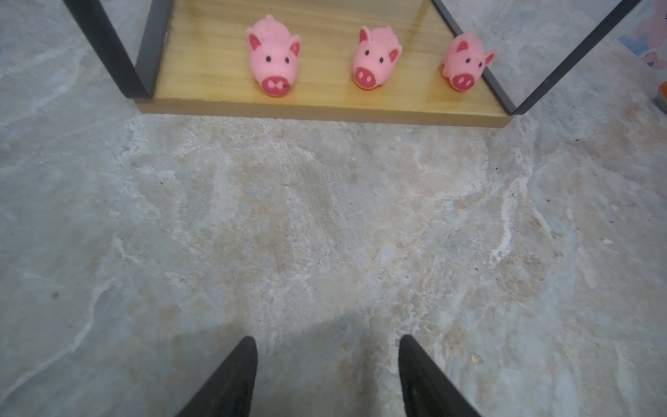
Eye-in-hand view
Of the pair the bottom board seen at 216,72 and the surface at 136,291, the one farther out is the bottom board seen at 216,72.
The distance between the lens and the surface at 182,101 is 145 millimeters.
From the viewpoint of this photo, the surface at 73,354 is 92 millimeters away.
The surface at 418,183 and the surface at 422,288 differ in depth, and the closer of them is the surface at 422,288.
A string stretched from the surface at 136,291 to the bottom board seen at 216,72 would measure 135 millimeters.
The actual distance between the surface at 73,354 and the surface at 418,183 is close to 193 millimeters.
